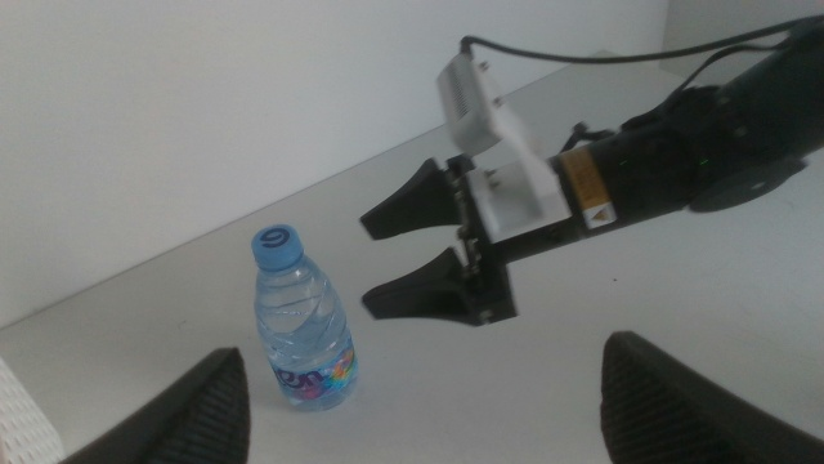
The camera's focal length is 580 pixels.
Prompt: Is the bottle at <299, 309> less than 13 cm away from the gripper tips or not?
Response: no

